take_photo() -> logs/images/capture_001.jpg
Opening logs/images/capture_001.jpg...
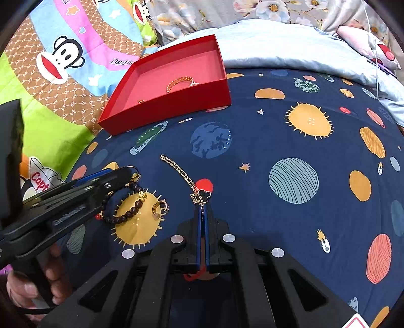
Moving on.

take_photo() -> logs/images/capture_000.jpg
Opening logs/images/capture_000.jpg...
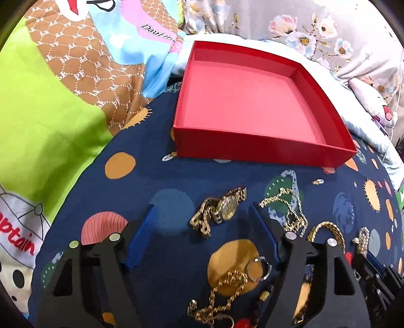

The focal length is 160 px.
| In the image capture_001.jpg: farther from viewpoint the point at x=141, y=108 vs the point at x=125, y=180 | point at x=141, y=108 |
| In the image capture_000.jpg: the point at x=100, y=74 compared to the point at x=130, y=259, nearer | point at x=130, y=259 |
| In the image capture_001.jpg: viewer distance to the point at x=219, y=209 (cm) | 13.3 |
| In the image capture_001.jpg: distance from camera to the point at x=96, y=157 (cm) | 24.3 |
